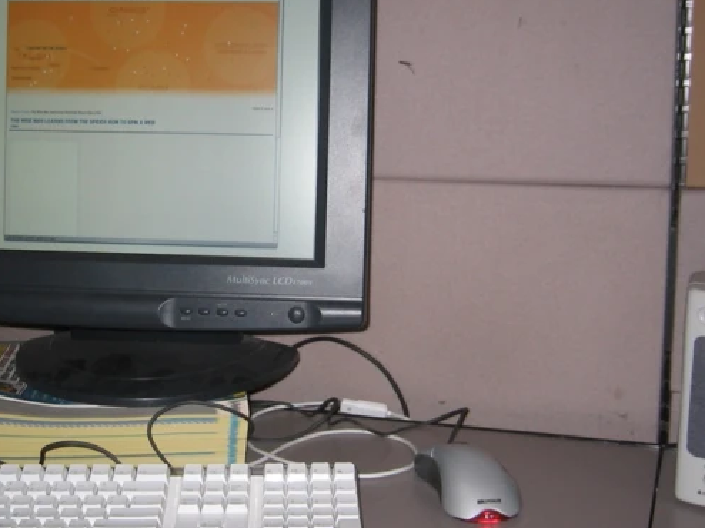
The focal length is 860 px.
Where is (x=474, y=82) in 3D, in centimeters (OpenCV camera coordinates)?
(12, -18, 87)

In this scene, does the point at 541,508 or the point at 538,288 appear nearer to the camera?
the point at 541,508

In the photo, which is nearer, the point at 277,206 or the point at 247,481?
the point at 247,481

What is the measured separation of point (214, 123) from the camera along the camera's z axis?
2.52ft

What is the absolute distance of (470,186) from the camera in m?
0.89

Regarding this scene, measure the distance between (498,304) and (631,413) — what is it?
0.17 m

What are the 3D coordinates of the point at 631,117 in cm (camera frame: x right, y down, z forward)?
(27, -14, 85)

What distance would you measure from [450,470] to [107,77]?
18.0 inches

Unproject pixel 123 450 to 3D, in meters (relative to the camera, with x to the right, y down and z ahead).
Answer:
(-0.20, 0.16, 0.73)

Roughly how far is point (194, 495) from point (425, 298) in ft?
1.18

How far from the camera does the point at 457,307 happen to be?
2.95 ft

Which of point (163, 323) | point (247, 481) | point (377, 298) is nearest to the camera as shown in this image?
point (247, 481)

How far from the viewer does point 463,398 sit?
909 mm

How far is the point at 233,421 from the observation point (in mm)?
737

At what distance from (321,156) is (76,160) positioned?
0.23m

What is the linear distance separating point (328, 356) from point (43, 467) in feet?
1.19

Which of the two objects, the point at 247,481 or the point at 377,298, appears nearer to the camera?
the point at 247,481

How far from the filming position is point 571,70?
856 mm

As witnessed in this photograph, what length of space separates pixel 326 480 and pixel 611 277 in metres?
0.38

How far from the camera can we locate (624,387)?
2.89 ft

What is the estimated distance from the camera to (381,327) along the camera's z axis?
0.92 metres

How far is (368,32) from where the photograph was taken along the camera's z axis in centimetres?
75

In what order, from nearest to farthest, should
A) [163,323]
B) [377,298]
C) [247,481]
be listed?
[247,481], [163,323], [377,298]
